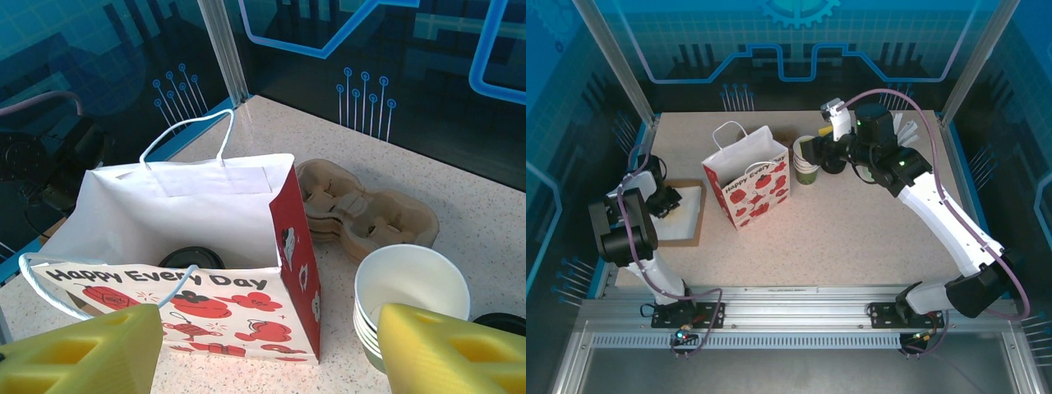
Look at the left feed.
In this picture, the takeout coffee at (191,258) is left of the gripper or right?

left

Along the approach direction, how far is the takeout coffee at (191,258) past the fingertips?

25.0 cm

